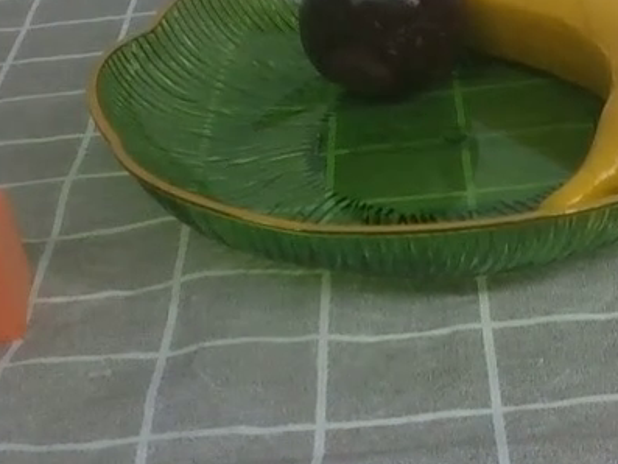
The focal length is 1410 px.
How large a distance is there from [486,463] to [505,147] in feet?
0.547

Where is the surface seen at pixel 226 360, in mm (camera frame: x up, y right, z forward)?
(-39, -25, 432)

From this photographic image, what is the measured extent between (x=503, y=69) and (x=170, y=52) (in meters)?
0.130

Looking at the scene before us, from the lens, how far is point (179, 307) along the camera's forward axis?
1.513 feet

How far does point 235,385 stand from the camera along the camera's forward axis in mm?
422

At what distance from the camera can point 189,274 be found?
0.477 metres

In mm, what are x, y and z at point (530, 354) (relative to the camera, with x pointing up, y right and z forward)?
(-36, 65, 413)

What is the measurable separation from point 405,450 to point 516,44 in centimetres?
21.0

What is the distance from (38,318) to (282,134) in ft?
0.420

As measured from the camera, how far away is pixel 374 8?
1.693 ft

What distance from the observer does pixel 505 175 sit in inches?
19.51

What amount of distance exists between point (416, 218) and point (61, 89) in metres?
0.207

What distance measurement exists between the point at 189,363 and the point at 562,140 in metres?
0.167

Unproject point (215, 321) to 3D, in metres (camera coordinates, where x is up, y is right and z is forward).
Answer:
(-0.029, -0.030, 0.451)

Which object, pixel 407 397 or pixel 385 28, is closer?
pixel 407 397

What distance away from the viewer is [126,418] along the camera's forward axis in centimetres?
41.6

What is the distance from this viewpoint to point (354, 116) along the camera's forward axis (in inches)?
21.47

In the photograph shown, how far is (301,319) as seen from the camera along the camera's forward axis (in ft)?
1.463

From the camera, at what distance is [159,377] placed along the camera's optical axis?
430mm

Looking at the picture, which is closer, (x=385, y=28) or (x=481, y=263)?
(x=481, y=263)

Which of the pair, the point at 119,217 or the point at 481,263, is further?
the point at 119,217
